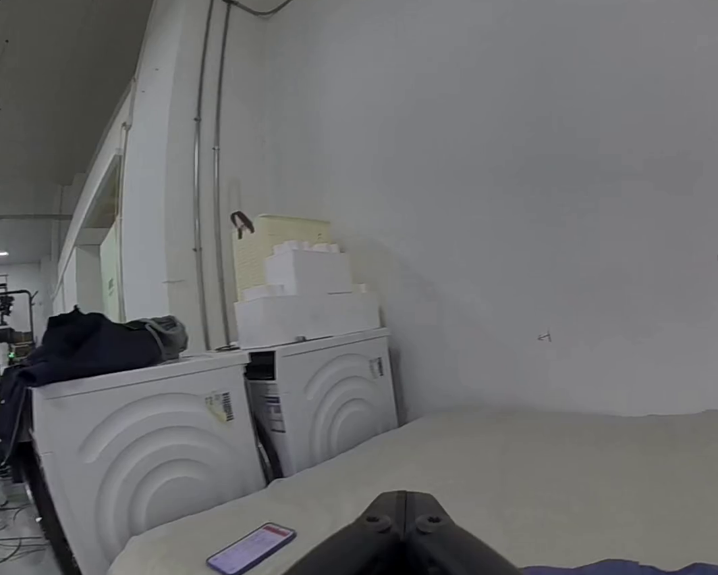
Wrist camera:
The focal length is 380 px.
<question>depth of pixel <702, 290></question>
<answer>85.1 centimeters</answer>
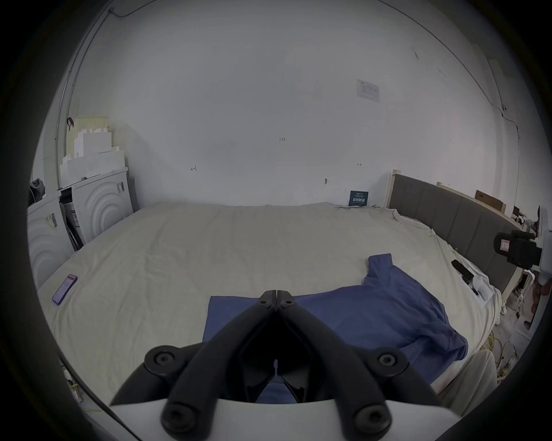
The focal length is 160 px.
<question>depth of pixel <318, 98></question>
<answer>91.6 centimeters</answer>
